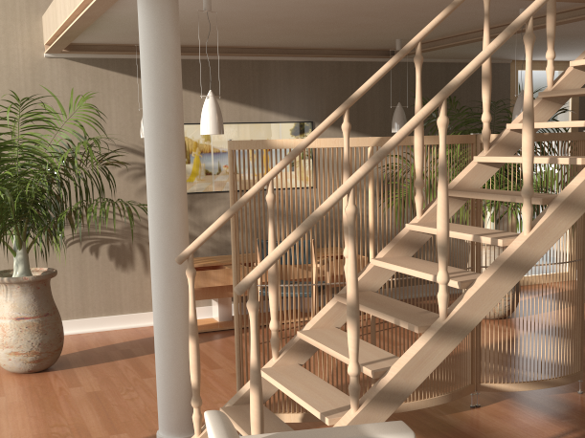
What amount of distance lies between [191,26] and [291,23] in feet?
2.41

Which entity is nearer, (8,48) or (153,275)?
(153,275)

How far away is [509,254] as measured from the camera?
3.61 m

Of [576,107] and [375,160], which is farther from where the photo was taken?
[576,107]

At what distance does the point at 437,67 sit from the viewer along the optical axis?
8.57 m

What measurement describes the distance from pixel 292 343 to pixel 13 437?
177 cm

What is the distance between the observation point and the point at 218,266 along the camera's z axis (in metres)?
7.45

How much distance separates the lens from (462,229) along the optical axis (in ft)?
13.6

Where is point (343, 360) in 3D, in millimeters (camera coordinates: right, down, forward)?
(227, 632, 3769)

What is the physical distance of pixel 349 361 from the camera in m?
3.40

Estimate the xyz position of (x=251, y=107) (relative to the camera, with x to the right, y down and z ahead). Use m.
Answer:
(-0.38, -1.03, 7.89)

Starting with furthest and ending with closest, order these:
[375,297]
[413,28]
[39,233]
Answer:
1. [413,28]
2. [39,233]
3. [375,297]

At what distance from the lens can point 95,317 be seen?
24.6ft

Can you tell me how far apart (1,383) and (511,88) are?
230 inches

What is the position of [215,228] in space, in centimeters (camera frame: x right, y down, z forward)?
(-37, 4, 410)

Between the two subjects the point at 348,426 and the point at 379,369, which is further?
the point at 379,369

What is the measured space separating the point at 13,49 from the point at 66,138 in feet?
4.58

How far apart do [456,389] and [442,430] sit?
35 cm

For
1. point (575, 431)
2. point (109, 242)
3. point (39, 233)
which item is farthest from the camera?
point (109, 242)

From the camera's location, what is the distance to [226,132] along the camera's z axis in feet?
25.6

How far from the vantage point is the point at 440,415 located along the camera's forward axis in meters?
4.95

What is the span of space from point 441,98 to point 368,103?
4.93 metres

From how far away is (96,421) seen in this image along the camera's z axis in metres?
5.04
